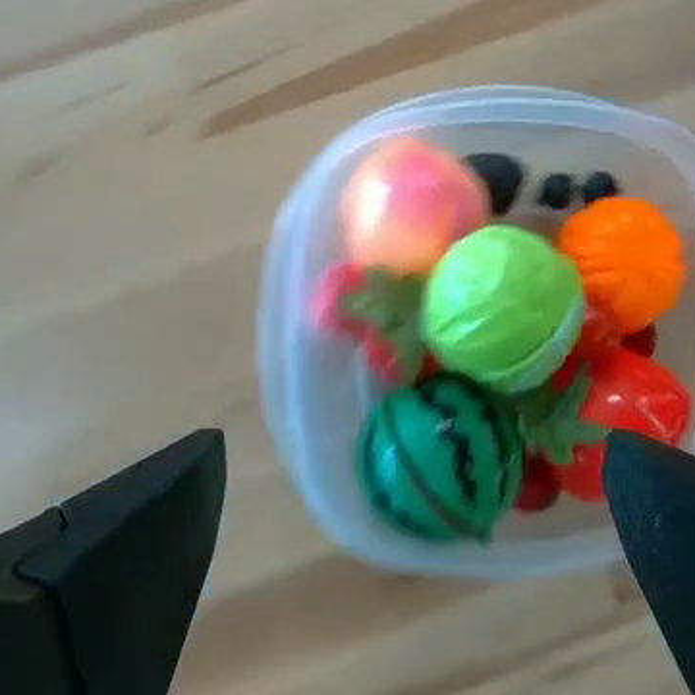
Looking at the picture, what's the actual width of the striped green ball near (435, 464)? Use cm.
5.7 centimeters
ok so the light green ball near (502, 311) and the orange ball near (622, 253), which one is further away from the camera in this shot
The orange ball
